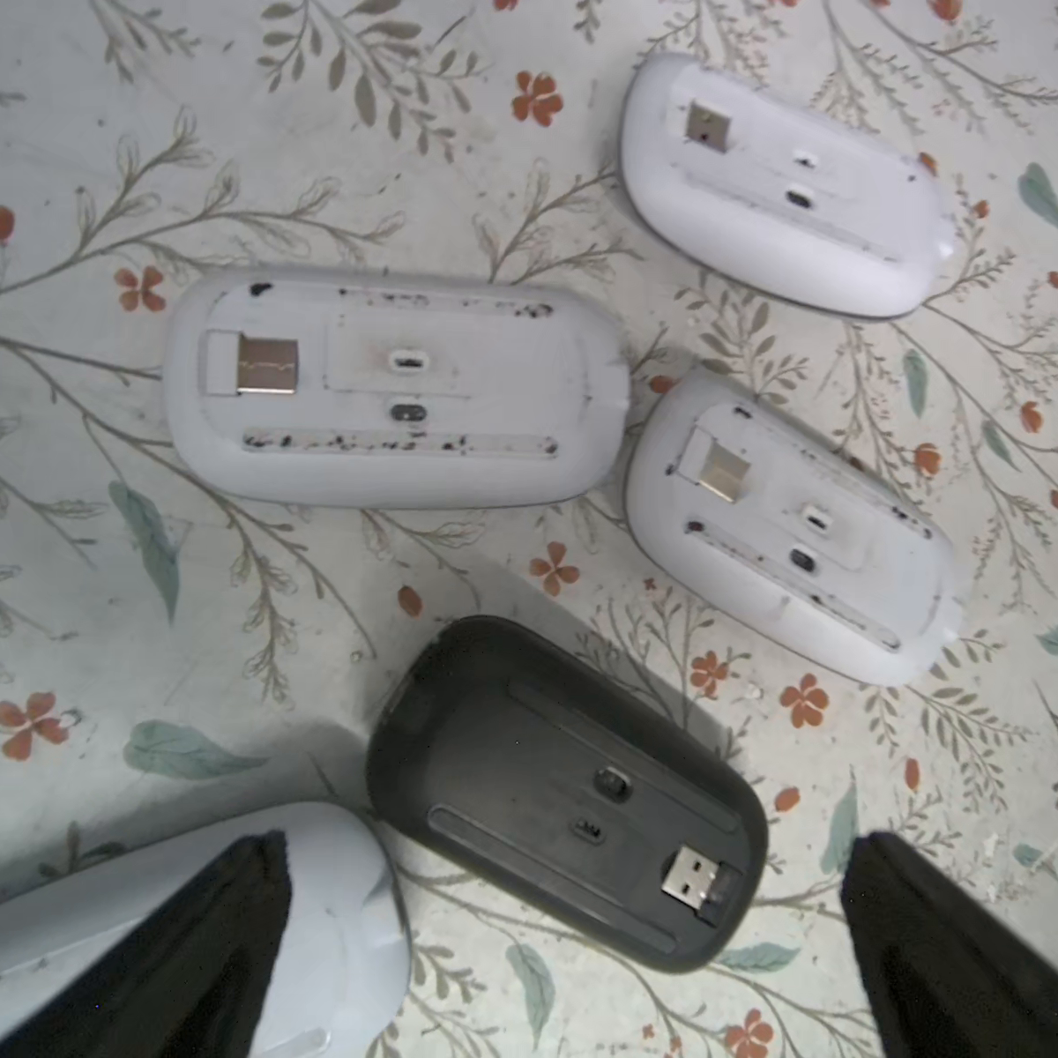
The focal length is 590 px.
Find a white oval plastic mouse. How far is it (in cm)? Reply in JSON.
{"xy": [785, 538], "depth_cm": 16.7}
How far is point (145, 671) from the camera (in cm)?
14.6
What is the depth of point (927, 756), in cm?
20.3
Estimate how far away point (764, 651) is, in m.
0.191
